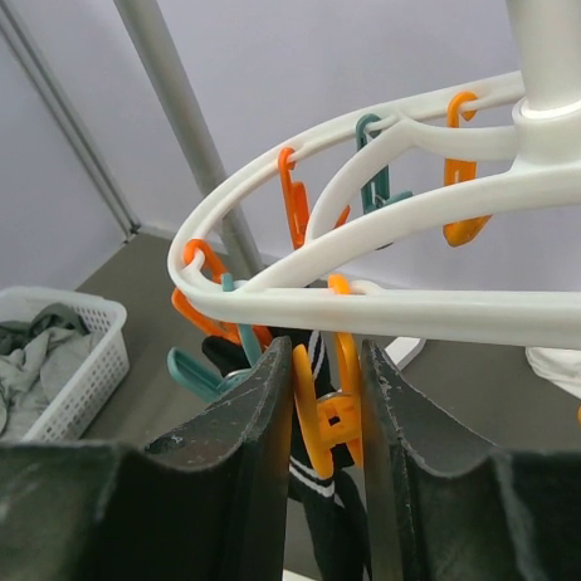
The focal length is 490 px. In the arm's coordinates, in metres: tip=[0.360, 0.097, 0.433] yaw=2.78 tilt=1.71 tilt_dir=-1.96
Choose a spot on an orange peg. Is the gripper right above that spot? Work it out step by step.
Orange peg: at (340, 404)
Going straight down, the gripper lands at: (329, 350)
Offset right in the picture ≈ 0.002 m
Offset up in the picture ≈ -0.011 m
Picture right, in the arm's axes = (cos(yaw), sin(yaw)) = (cos(2.78), sin(2.78)) = (-0.935, 0.354)
Picture up, in the arm's axes = (-sin(yaw), cos(yaw)) = (-0.354, -0.935)
Move = offset right × picture right + offset up × picture up = 0.002 × (-0.935, 0.354) + (-0.011) × (-0.354, -0.935) = (0.002, 0.011) m
Goal = tip + move = (0.360, 0.097) + (0.002, 0.011) = (0.362, 0.108) m
Distance to move = √(0.002² + 0.011²) = 0.011 m
Lined up (within 0.02 m)? 0.011 < 0.02, so yes
